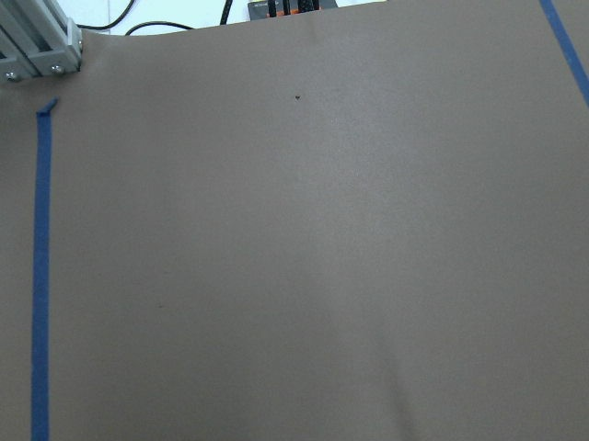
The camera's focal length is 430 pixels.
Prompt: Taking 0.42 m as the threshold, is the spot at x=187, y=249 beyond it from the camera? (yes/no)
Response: No

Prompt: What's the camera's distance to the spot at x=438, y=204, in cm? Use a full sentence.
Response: From the lens, the spot at x=438, y=204 is about 28.9 cm away.

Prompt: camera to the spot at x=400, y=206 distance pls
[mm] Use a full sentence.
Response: In this image, the depth of the spot at x=400, y=206 is roughly 288 mm.

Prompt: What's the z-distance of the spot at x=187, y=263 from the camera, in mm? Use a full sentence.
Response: The spot at x=187, y=263 sits 275 mm from the camera.

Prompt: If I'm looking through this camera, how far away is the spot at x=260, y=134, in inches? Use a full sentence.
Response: The spot at x=260, y=134 is at a depth of 12.1 in.

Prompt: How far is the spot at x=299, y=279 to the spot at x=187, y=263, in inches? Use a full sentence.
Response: The actual distance between the spot at x=299, y=279 and the spot at x=187, y=263 is close to 2.9 in.

